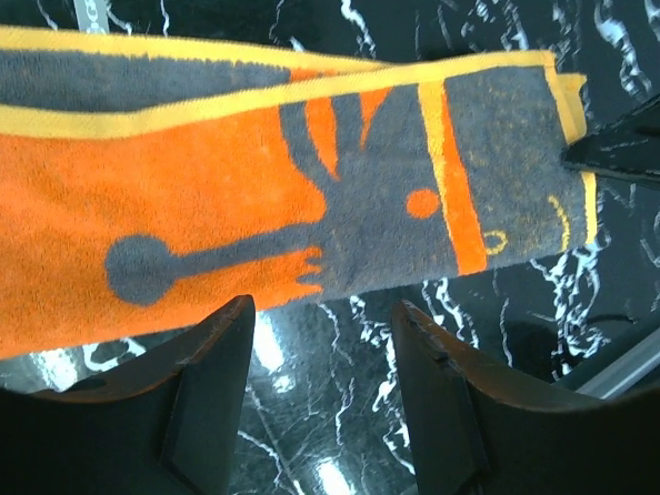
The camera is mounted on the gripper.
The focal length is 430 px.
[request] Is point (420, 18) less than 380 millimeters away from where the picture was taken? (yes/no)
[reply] Yes
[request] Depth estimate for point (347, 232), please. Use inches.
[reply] Approximately 9 inches
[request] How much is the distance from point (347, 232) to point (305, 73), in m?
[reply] Approximately 0.09 meters
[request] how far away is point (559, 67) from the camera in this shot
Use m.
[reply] Approximately 0.30 meters
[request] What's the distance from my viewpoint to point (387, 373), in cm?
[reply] Approximately 27 centimeters
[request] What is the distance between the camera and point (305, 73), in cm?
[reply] Approximately 23 centimeters
